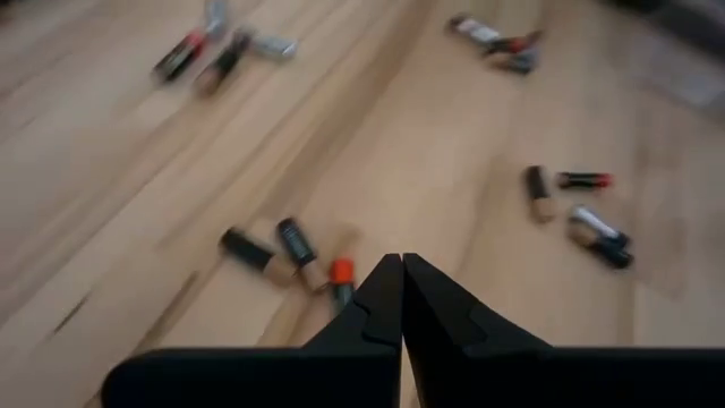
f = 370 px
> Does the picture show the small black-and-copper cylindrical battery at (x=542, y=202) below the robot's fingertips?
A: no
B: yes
A
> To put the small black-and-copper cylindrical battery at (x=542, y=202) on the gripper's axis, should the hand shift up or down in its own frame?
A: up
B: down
B
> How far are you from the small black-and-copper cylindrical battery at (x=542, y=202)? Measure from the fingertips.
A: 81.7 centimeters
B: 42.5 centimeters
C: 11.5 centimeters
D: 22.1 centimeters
D
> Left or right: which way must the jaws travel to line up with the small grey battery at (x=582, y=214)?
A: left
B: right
B
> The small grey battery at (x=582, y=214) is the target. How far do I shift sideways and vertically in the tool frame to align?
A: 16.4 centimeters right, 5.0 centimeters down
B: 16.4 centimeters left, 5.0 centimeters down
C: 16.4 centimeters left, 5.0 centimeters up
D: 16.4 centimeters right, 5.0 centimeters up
A
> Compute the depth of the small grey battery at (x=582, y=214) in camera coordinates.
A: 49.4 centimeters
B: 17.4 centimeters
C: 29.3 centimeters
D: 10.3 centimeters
C
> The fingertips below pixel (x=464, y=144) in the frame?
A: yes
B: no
A
